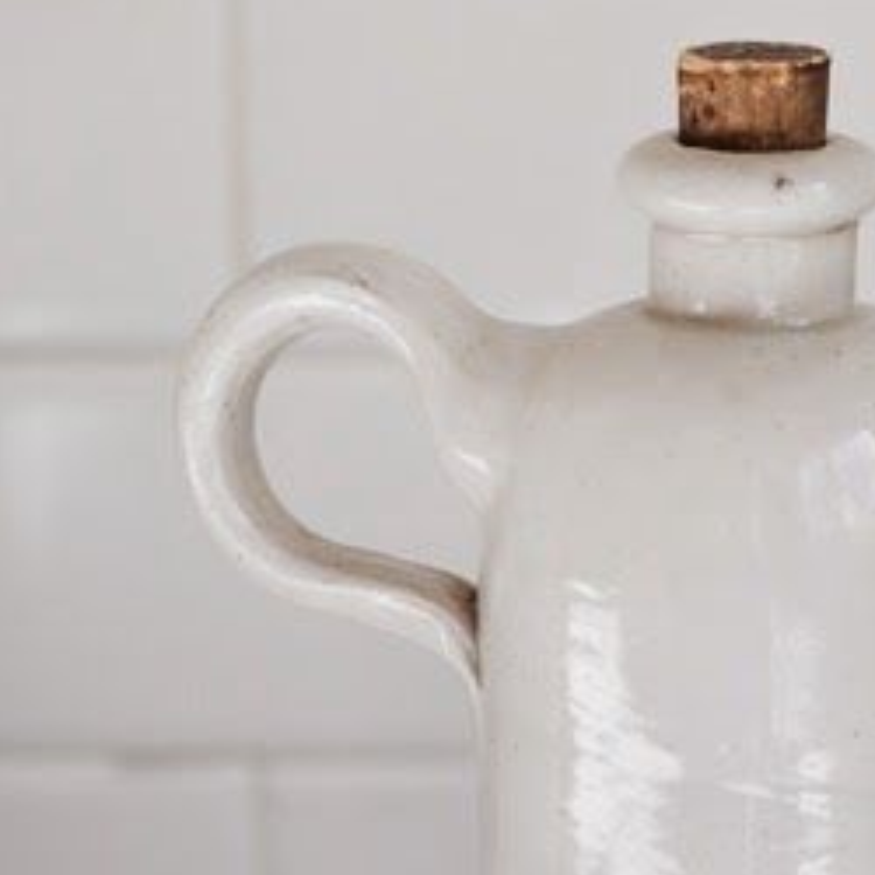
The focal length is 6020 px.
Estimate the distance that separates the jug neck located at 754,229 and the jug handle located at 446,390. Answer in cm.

As the crow flies, the jug neck located at 754,229 to the jug handle located at 446,390 is 5.9 cm.

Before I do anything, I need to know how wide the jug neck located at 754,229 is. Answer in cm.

The jug neck located at 754,229 is approximately 3.3 cm in width.

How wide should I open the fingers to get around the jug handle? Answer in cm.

Side to side, the width of the jug handle is about 5.3 cm.

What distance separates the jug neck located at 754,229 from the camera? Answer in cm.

The image puts the jug neck located at 754,229 at a depth of 96.2 cm.

